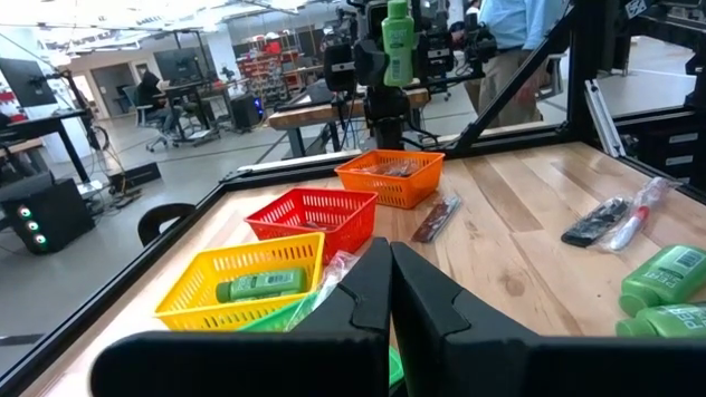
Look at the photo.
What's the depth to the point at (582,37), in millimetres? 687 mm from the camera.
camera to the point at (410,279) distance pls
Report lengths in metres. The camera is 0.078 m from the point at (410,279).
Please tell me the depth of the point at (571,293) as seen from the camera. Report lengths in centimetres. Roughly 35.3 cm from the viewpoint.
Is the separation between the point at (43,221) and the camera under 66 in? no
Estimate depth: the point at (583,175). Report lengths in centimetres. Somewhere near 59.7 cm.
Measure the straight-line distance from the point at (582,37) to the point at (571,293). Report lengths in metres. About 0.569 m apart.
